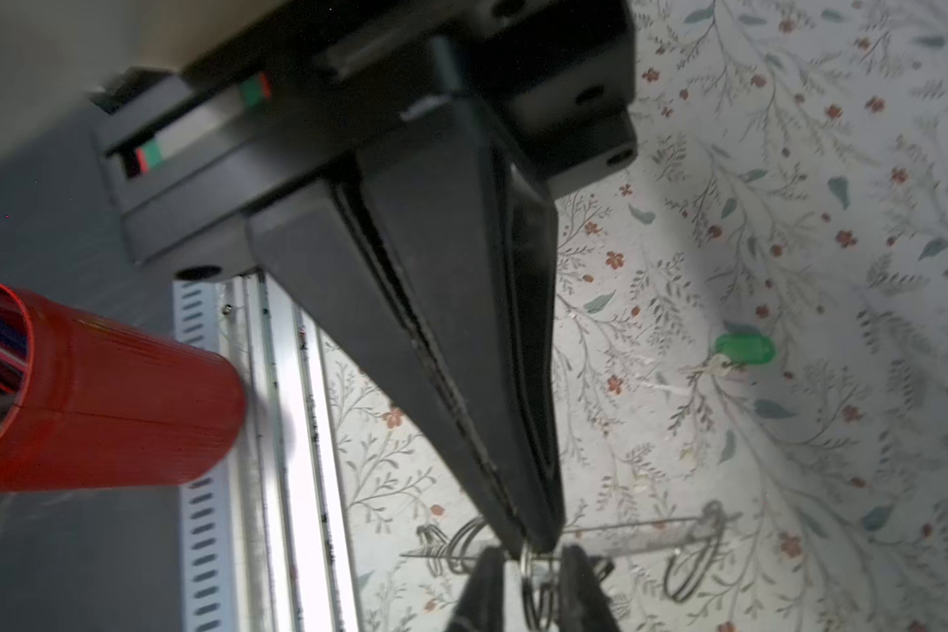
Drag the red cup horizontally toward the nearest side edge of the frame. Which of its sides is at the front, left or right?
1: left 2: right
1
Which way should a wrist camera swing, right or left, to re-center its view from the red cup to the green tag near column 743, row 347?
1: left 2: right
2
Which way does the green tag near column 743, row 347 travel if it's shoved outward, away from the photo's middle, right or left?
1: right 2: left
1
